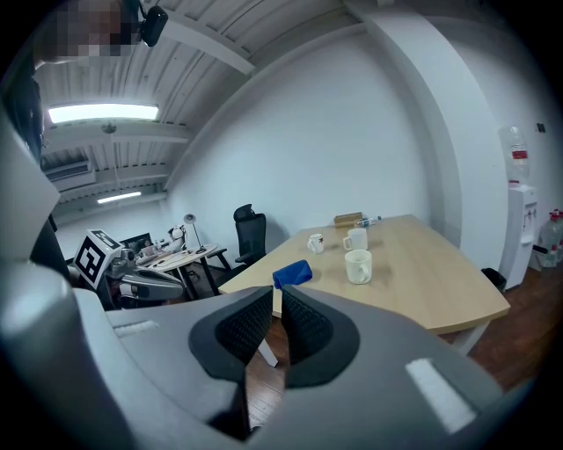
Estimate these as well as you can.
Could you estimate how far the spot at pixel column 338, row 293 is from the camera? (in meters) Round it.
0.4 m
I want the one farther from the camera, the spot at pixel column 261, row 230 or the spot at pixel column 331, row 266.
The spot at pixel column 261, row 230
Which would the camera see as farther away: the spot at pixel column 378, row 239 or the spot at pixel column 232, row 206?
The spot at pixel column 232, row 206
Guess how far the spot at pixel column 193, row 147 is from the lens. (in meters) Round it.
2.1 m
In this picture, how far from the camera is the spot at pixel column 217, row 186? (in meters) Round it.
1.9 m
